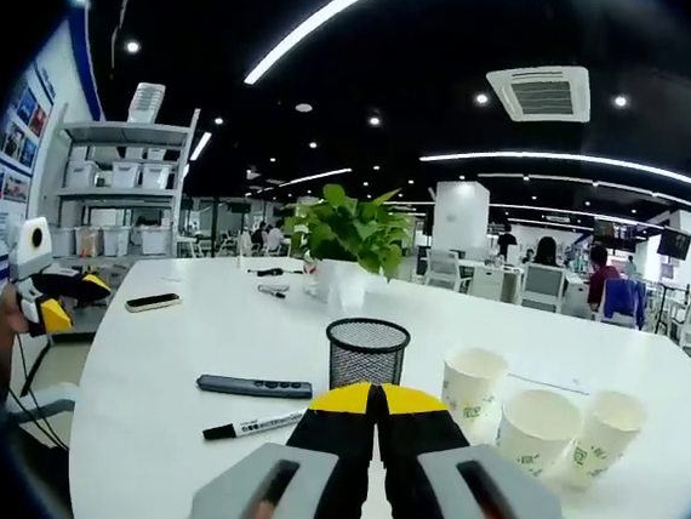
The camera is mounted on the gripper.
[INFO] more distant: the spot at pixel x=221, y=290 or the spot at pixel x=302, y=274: spot at pixel x=302, y=274
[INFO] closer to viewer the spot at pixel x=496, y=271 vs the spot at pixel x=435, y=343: spot at pixel x=435, y=343
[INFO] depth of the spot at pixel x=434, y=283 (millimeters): 3352
